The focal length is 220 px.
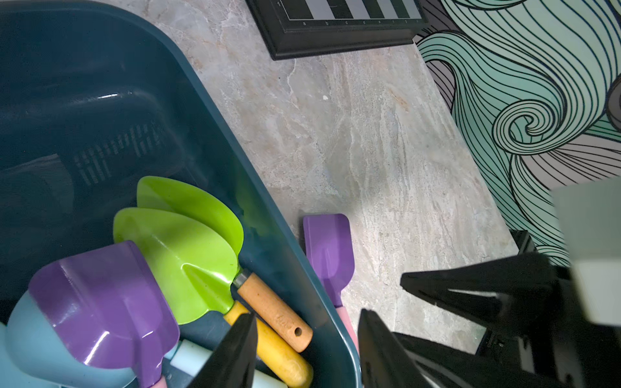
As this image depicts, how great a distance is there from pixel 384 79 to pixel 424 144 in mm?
137

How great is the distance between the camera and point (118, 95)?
0.639 ft

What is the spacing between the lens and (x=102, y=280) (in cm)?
14.3

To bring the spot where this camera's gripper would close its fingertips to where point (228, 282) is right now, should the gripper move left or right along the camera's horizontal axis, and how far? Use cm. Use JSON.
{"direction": "left", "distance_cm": 7.2}

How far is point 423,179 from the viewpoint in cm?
38.8

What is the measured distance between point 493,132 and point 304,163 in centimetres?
49.7

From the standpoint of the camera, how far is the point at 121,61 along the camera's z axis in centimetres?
17.7

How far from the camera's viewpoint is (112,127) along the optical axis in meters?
0.191

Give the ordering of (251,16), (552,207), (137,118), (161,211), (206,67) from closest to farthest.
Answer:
(161,211) < (137,118) < (206,67) < (251,16) < (552,207)

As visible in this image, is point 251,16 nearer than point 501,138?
Yes

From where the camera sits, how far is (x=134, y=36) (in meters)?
0.161

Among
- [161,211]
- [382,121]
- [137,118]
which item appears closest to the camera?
[161,211]

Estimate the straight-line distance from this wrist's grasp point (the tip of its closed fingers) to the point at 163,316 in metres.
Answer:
0.129

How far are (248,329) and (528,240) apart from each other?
714 millimetres

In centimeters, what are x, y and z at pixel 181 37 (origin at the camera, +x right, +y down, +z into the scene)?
(-13.9, -16.4, 23.9)

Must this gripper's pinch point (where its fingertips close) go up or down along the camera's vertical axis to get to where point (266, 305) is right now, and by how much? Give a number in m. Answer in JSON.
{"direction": "down", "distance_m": 0.043}

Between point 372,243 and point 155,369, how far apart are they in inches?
10.01

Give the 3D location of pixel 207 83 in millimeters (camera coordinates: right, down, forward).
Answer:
(-111, -118, 242)

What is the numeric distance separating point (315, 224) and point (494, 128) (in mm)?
510

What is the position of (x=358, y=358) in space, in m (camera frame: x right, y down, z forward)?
(0.043, 0.126, 0.180)

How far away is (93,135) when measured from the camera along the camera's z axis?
184 mm

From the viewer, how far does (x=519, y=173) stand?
19.57 inches

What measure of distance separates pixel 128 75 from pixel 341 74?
0.906ft

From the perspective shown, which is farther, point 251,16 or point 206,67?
point 251,16

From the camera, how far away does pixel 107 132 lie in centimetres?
18.9

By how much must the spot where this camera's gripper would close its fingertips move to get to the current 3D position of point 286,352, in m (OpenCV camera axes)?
(-0.019, 0.083, 0.102)
